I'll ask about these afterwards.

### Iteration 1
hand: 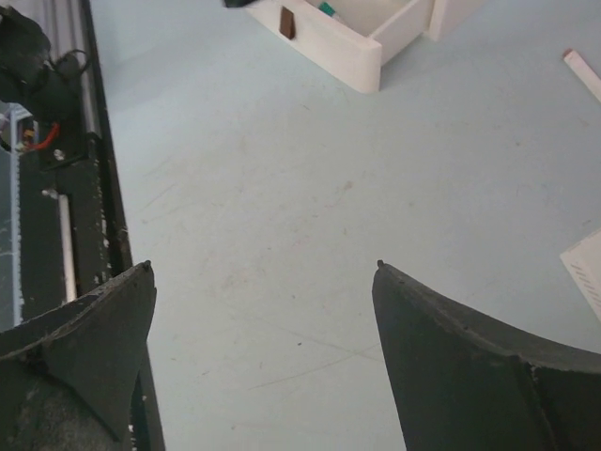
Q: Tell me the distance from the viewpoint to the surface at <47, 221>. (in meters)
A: 0.495
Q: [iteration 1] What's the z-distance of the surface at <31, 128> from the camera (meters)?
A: 0.559
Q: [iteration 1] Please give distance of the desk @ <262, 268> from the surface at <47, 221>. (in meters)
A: 0.294

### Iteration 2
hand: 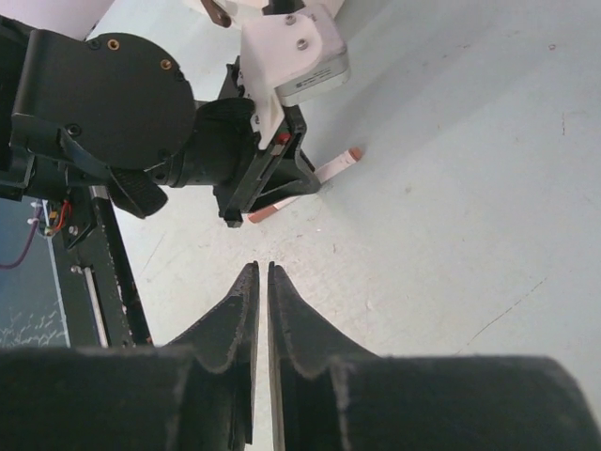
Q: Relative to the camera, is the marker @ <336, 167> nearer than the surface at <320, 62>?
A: No.
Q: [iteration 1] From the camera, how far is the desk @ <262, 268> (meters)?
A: 0.442
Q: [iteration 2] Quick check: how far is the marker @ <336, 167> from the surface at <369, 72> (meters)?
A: 0.089
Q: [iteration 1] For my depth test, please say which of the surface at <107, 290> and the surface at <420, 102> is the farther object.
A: surface at <420, 102>
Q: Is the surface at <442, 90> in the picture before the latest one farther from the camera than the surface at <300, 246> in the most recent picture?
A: Yes.
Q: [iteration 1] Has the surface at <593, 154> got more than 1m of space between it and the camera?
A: No.
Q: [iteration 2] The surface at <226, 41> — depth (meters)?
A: 0.465
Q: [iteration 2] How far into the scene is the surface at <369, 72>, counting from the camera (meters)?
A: 0.363
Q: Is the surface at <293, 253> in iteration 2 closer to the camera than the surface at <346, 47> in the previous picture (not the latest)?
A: Yes.
